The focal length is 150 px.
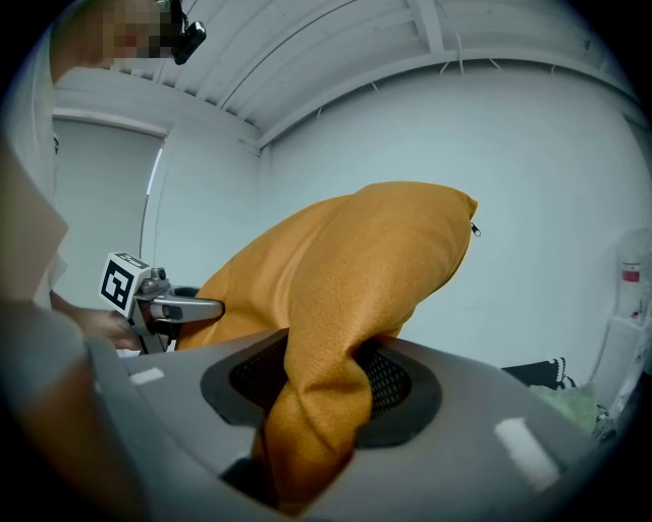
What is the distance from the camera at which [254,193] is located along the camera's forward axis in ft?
5.116

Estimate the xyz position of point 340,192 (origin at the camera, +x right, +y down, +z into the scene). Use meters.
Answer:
(0.128, -0.476, 1.095)

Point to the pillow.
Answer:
(321, 376)

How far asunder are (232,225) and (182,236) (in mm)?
468

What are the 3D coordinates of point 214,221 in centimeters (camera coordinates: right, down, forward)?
(-97.4, -30.3, 118.7)

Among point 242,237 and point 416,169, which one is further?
point 242,237

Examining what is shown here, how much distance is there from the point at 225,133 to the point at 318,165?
1.165 meters

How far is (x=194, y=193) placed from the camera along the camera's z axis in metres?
1.025

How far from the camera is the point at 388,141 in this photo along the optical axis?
87.4 centimetres

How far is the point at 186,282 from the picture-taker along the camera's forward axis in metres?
0.949

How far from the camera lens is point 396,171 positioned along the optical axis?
859 mm

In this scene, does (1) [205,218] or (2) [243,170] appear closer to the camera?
(1) [205,218]

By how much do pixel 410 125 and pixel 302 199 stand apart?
3.356 ft

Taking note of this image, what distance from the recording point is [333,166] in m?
1.133

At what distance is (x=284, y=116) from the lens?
1247 millimetres

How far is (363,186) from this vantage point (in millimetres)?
994

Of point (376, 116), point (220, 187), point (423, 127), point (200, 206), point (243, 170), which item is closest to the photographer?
point (423, 127)

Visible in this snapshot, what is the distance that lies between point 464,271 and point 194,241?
1850mm
